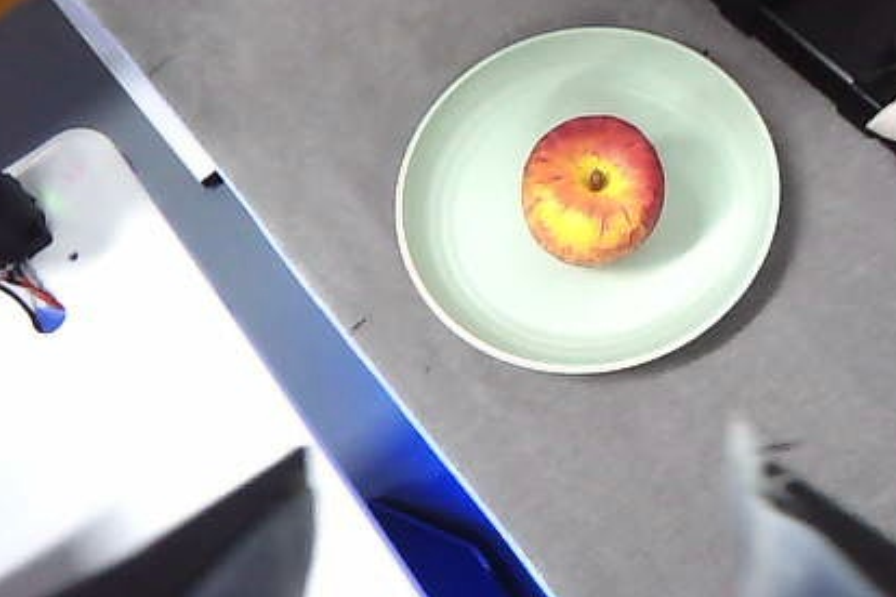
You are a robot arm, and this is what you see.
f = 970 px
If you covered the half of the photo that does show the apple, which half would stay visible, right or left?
Left.
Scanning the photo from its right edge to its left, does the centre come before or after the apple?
After.
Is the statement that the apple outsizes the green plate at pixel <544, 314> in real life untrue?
Yes.
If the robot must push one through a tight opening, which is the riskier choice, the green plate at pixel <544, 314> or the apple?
The green plate.
